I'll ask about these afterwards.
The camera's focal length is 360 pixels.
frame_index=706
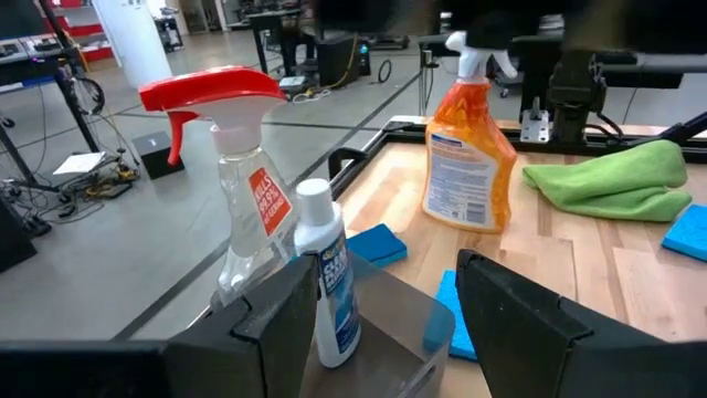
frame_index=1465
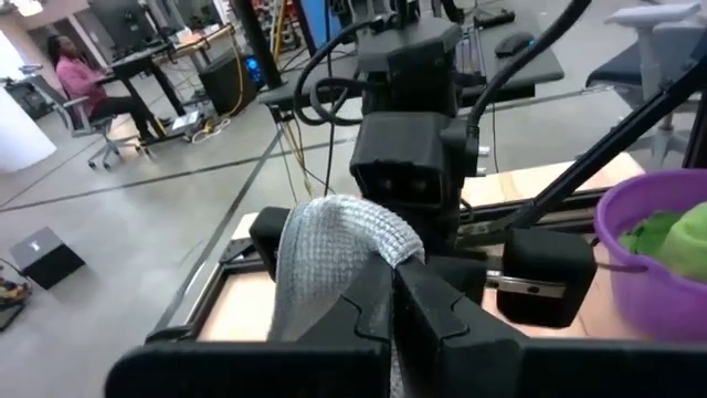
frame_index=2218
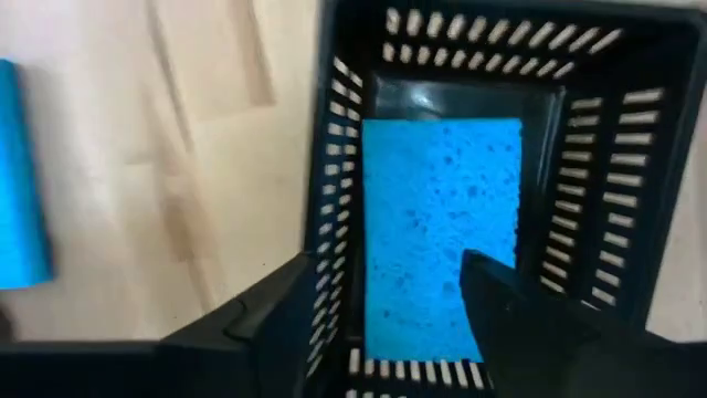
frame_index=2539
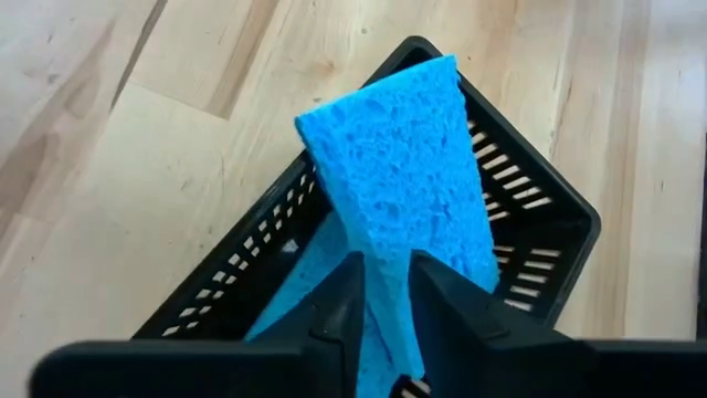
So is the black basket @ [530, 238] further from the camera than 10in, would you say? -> no
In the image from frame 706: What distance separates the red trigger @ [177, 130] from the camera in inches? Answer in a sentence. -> Measured from the camera, the red trigger @ [177, 130] is 9.8in away.
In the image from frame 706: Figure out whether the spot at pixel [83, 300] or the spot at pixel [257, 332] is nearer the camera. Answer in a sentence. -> When the spot at pixel [257, 332] and the spot at pixel [83, 300] are compared by distance to the camera, the closer is the spot at pixel [257, 332].
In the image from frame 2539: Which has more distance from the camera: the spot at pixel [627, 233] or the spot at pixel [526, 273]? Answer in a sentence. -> Of the spot at pixel [526, 273] and the spot at pixel [627, 233], the one sitting further away is the spot at pixel [627, 233].
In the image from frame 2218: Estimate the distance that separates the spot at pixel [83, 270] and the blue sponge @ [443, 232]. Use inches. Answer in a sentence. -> The vector from the spot at pixel [83, 270] to the blue sponge @ [443, 232] has a length of 6.6in.
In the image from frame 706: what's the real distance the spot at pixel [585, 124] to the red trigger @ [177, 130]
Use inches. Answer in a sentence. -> Measured in 3D, the distance from the spot at pixel [585, 124] to the red trigger @ [177, 130] is 27.0in.
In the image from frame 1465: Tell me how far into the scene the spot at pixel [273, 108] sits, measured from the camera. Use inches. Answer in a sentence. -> The range from the camera to the spot at pixel [273, 108] is 42.4in.
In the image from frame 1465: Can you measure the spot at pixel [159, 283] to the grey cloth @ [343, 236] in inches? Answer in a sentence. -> In the real scene, the spot at pixel [159, 283] and the grey cloth @ [343, 236] are separated by 95.6in, point to point.
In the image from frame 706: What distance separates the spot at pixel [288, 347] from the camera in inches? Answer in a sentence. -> Seen from the camera, the spot at pixel [288, 347] lies at a depth of 3.0in.
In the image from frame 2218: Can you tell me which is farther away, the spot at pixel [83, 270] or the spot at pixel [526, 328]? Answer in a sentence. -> Out of the spot at pixel [83, 270] and the spot at pixel [526, 328], the one further from the camera is the spot at pixel [83, 270].
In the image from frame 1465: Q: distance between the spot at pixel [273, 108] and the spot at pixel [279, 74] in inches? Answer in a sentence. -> A string stretched from the spot at pixel [273, 108] to the spot at pixel [279, 74] would measure 4.0in.
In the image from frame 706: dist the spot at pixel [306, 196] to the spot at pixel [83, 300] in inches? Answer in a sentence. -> distance from the spot at pixel [306, 196] to the spot at pixel [83, 300] is roughly 80.7in
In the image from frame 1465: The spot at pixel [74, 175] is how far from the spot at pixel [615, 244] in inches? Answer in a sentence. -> Going straight from the spot at pixel [615, 244] to the spot at pixel [74, 175] covers 212.6in.
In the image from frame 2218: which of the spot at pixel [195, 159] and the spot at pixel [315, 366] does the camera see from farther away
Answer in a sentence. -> Between the spot at pixel [195, 159] and the spot at pixel [315, 366], the one lying at greater depth is the spot at pixel [195, 159].
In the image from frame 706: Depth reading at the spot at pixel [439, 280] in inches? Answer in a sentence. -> Looking through the camera, the spot at pixel [439, 280] is about 17.1in away.
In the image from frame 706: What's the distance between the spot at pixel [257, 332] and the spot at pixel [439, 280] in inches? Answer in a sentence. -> The real-world distance between the spot at pixel [257, 332] and the spot at pixel [439, 280] is approximately 15.6in.
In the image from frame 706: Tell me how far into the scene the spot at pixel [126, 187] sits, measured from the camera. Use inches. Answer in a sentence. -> From where the picture was taken, the spot at pixel [126, 187] is about 110.5in away.
